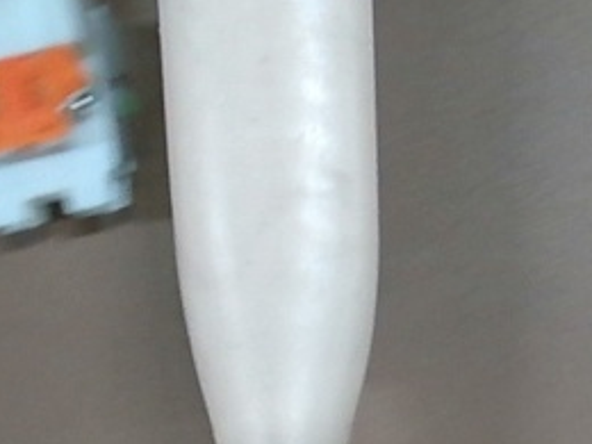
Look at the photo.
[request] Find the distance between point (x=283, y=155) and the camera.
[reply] Looks like 14.5 cm.
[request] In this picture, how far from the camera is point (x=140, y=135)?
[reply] It's about 22.6 cm away.
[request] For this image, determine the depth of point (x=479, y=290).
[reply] Roughly 20.8 cm.
